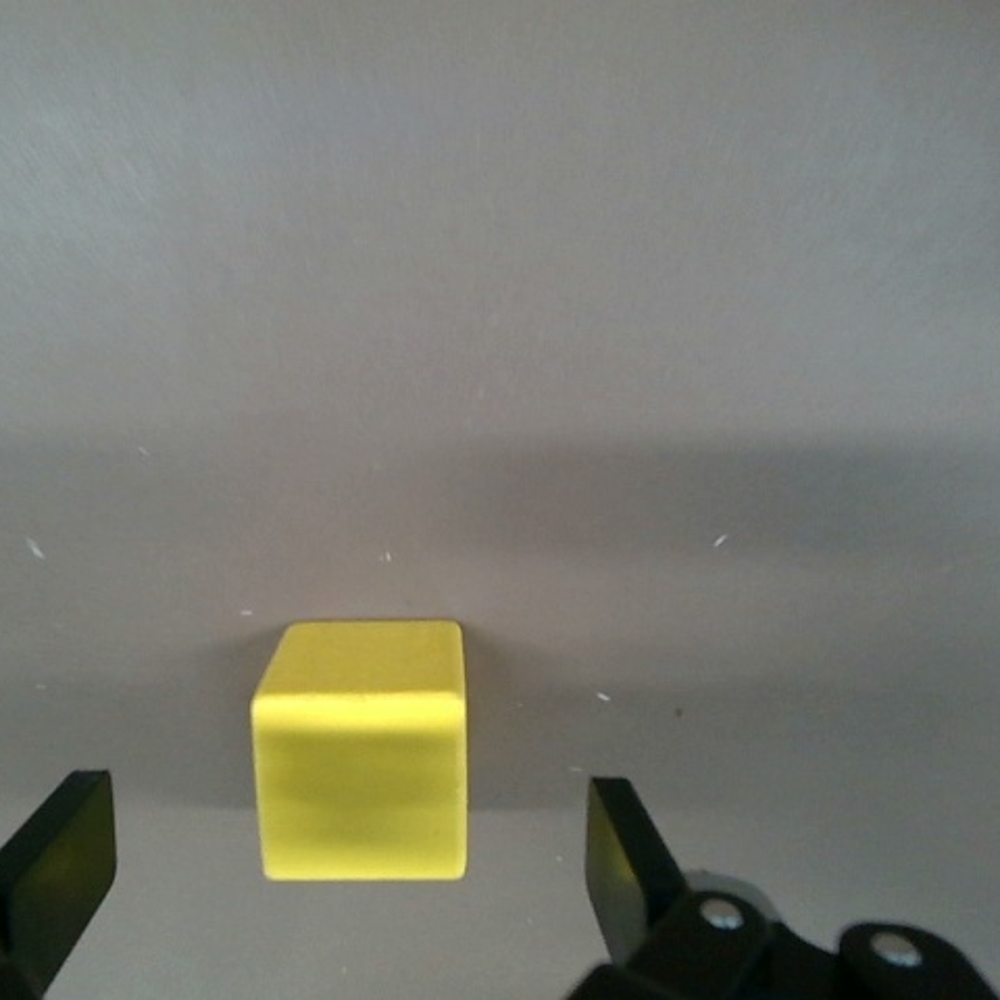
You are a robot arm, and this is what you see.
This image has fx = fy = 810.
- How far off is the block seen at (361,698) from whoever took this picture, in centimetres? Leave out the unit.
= 18.9
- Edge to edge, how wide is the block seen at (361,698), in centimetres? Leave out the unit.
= 4.9
